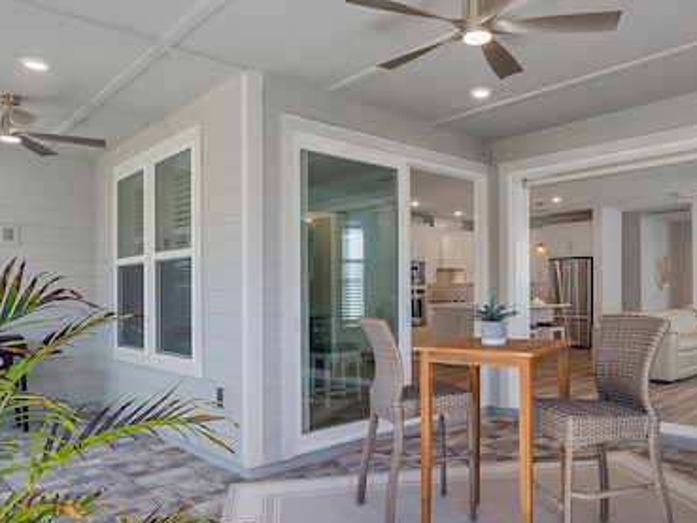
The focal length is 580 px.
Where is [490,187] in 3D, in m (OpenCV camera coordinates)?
(1.34, -0.68, 5.33)

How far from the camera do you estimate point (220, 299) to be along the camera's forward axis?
4.01 metres

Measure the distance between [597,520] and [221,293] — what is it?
2673mm

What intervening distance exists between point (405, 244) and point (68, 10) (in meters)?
2.62

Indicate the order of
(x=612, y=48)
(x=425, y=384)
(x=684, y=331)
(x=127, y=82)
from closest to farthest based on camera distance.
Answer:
(x=425, y=384)
(x=612, y=48)
(x=127, y=82)
(x=684, y=331)

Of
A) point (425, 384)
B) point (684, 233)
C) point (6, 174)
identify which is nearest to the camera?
point (425, 384)

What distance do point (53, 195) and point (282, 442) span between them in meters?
3.70

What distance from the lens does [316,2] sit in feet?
9.63

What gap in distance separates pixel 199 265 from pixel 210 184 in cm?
58

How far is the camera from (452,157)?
5.02 m

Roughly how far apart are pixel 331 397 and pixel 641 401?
7.61 ft

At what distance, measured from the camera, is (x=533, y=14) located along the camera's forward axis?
2941 mm

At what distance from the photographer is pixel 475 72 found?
3.71m

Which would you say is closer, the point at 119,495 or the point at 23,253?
the point at 119,495

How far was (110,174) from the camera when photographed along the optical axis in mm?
5795

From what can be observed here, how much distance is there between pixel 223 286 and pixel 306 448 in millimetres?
1234

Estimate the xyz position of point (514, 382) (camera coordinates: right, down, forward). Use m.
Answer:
(1.52, 1.11, 5.08)

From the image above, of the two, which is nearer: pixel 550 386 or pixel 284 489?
pixel 284 489

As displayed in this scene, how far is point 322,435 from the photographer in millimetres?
4016

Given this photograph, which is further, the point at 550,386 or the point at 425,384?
the point at 550,386

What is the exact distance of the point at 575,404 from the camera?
2.50 m

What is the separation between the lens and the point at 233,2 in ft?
9.72

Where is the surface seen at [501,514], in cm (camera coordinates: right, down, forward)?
(79, 131, 283)
